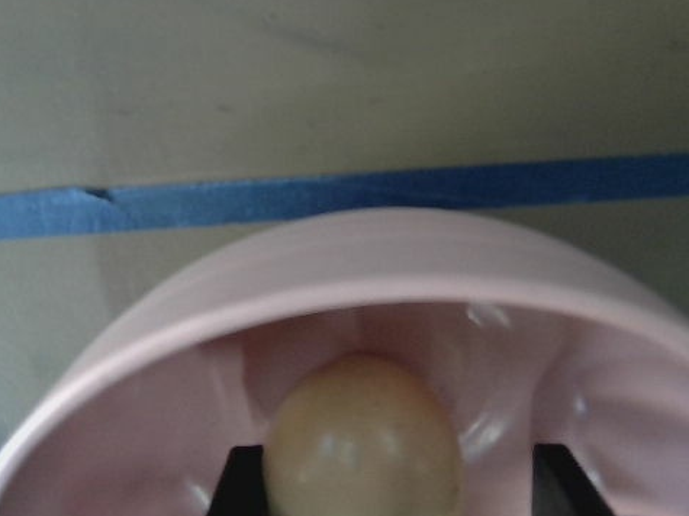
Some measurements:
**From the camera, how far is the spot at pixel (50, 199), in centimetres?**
Approximately 12.9 centimetres

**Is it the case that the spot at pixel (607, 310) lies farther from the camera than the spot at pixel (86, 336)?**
No

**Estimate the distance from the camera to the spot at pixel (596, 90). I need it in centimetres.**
Approximately 12.2 centimetres

